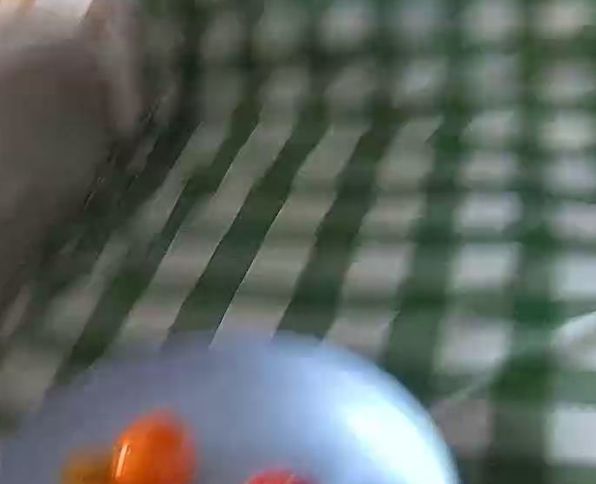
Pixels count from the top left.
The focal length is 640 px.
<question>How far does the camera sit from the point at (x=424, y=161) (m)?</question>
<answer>approximately 0.454 m</answer>
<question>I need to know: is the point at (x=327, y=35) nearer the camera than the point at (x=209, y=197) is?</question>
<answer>no</answer>
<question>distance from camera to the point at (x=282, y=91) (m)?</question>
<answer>approximately 0.554 m</answer>
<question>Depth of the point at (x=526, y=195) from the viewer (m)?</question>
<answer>approximately 0.400 m</answer>
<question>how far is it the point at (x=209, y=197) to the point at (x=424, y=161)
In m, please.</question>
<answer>approximately 0.154 m</answer>
